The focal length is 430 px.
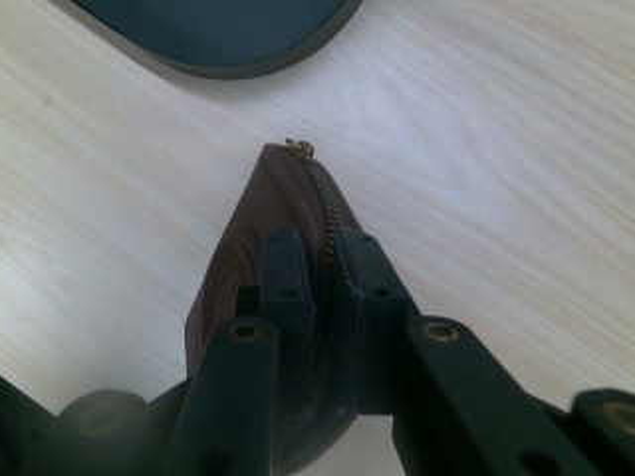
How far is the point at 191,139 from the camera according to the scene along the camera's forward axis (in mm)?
219

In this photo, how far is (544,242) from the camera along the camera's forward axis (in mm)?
226

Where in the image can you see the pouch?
[249,233]

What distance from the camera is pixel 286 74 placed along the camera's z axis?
0.21 m

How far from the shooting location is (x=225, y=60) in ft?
0.70

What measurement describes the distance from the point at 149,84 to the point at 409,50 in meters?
0.13

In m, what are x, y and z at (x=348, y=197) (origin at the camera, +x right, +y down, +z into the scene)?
(0.015, -0.021, 0.223)

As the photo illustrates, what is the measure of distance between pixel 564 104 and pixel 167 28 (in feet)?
0.65

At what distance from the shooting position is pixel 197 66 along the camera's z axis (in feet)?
0.67

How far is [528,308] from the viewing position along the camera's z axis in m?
0.23

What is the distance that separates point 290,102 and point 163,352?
15.2cm

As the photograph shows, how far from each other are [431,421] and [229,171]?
0.591 ft

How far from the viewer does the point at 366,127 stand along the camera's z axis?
0.718 ft

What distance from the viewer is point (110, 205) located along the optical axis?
0.22 metres

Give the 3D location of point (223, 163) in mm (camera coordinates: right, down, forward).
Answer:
(-49, -39, 220)

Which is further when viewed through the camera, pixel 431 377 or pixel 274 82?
pixel 274 82

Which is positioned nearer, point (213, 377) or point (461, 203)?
point (213, 377)
